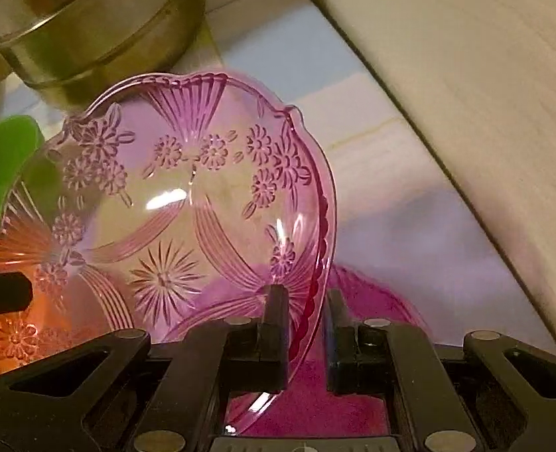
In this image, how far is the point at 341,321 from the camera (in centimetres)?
10.5

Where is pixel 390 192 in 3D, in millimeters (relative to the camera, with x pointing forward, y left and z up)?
(369, -85, 25)

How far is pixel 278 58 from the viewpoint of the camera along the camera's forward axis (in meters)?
0.487

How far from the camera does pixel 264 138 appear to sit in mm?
179

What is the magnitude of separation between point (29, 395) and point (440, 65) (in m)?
0.284

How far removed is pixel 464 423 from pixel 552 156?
6.89 inches

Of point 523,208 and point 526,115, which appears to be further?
point 523,208

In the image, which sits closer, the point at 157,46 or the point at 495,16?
the point at 495,16

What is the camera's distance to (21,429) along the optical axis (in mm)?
58

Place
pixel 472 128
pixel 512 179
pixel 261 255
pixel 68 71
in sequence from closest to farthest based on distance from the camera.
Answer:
pixel 261 255 < pixel 512 179 < pixel 472 128 < pixel 68 71

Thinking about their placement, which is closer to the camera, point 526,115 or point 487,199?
point 526,115

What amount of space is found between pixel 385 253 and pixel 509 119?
0.483 ft

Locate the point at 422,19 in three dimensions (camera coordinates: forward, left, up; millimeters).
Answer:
(270, -87, 123)

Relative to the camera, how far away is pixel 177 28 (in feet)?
1.639

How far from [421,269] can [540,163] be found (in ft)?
0.445

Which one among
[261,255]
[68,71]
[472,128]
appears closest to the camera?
[261,255]

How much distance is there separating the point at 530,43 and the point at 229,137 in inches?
5.00

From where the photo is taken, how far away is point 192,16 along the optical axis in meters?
0.516

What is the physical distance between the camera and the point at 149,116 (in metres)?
0.204

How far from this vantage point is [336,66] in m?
0.454

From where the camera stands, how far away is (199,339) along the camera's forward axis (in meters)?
0.092

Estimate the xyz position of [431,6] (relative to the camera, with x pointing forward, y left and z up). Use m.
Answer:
(0.246, -0.085, 0.121)

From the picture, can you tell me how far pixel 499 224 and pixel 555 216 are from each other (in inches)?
3.52
